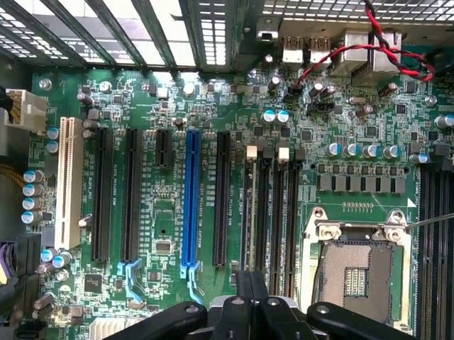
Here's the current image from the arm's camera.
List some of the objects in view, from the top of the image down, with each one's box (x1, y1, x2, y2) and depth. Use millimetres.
cylindrical capacitor: [377, 82, 398, 98], 184 mm
cylindrical capacitor: [309, 82, 323, 98], 184 mm
white plastic connector: [4, 89, 48, 132], 176 mm
cylindrical capacitor: [77, 93, 94, 106], 183 mm
cylindrical capacitor: [355, 104, 374, 118], 185 mm
cylindrical capacitor: [262, 110, 276, 124], 187 mm
cylindrical capacitor: [434, 115, 454, 129], 190 mm
white PCI slot: [55, 118, 84, 249], 179 mm
black expansion slot: [92, 128, 114, 262], 187 mm
black expansion slot: [121, 129, 143, 262], 185 mm
blue expansion slot: [182, 130, 201, 267], 187 mm
black expansion slot: [213, 131, 231, 266], 188 mm
cylindrical capacitor: [383, 145, 400, 159], 188 mm
cylindrical capacitor: [362, 145, 377, 158], 189 mm
cylindrical capacitor: [409, 154, 430, 164], 188 mm
cylindrical capacitor: [23, 183, 44, 197], 184 mm
cylindrical capacitor: [22, 197, 45, 210], 184 mm
cylindrical capacitor: [21, 210, 43, 224], 186 mm
cylindrical capacitor: [52, 251, 72, 268], 186 mm
cylindrical capacitor: [33, 292, 55, 310], 189 mm

